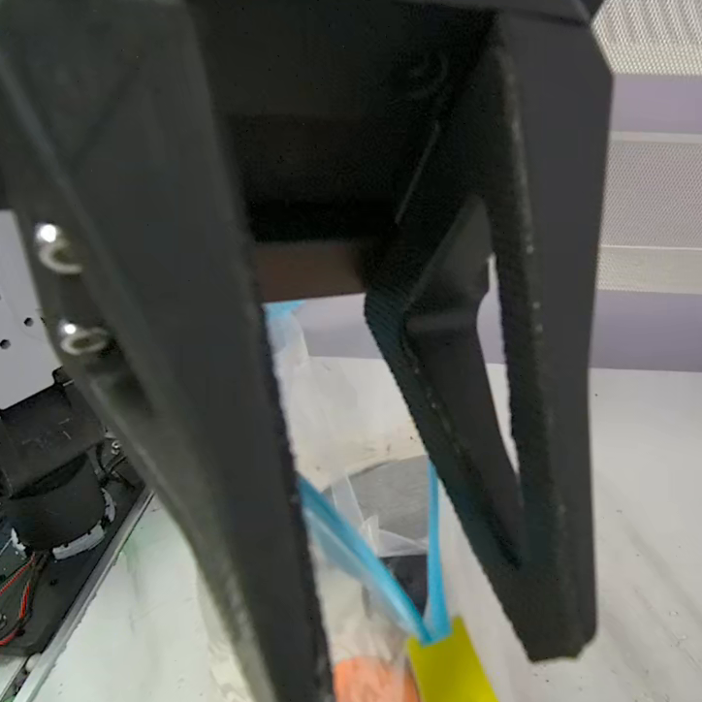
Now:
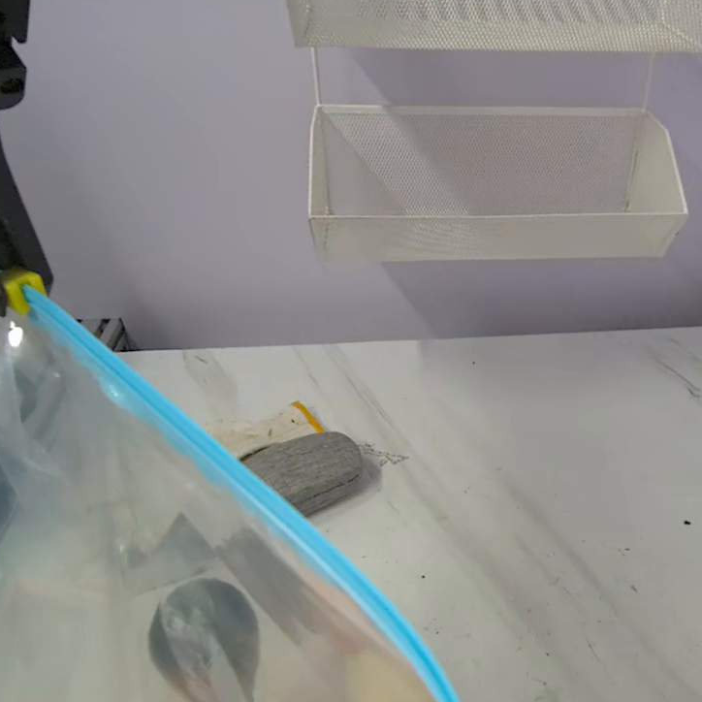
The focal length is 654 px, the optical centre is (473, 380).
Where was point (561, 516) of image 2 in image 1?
[686, 571]
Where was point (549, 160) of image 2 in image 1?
[695, 190]
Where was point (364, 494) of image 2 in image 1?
hidden
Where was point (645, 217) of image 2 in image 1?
out of view
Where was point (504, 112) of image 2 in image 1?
[651, 139]
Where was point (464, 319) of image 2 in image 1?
hidden
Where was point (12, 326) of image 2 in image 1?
moved
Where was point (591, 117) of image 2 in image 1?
out of view
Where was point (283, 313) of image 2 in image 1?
hidden
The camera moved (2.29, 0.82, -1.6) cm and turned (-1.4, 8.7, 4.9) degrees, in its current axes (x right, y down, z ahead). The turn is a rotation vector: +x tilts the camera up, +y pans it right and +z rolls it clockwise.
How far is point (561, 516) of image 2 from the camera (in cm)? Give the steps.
Same point in image 1: (686, 571)
Lens distortion: small, but non-square pixels can throw off triangulation
Depth by eye ≈ 54.4 cm
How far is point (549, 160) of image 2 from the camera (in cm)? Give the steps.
Same point in image 1: (695, 190)
Lens distortion: small, but non-square pixels can throw off triangulation
Depth by eye ≈ 65.9 cm
